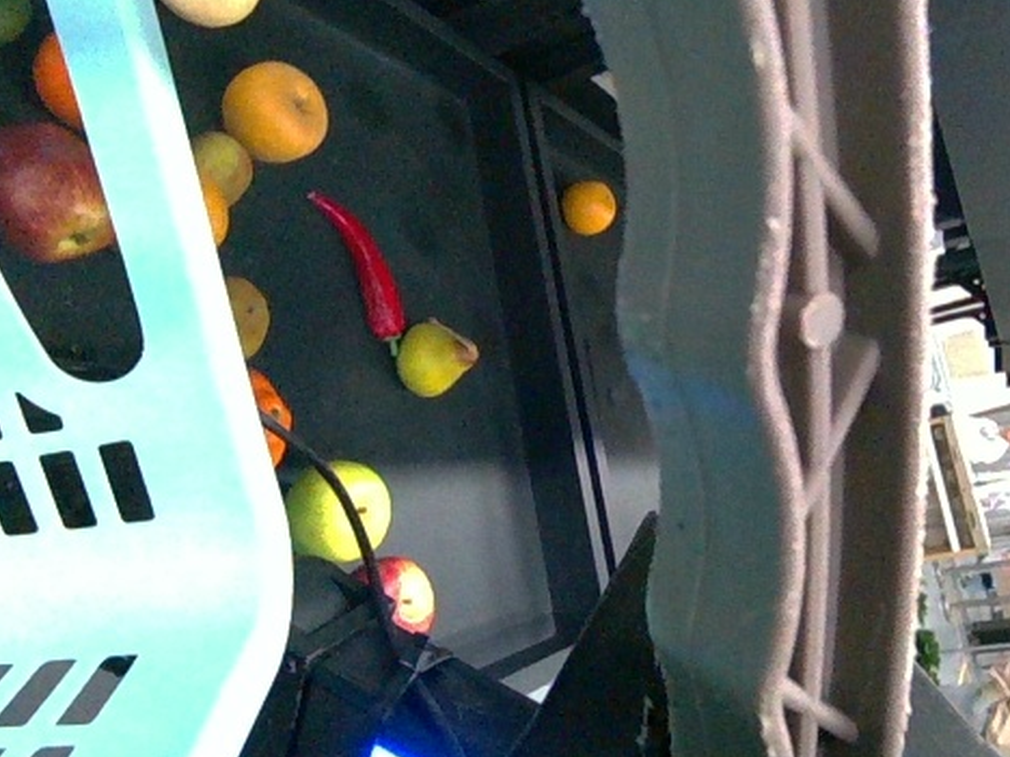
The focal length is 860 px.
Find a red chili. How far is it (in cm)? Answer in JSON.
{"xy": [359, 264], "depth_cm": 77.7}
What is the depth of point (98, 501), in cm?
23.5
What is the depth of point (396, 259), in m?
0.84
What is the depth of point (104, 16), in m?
0.19
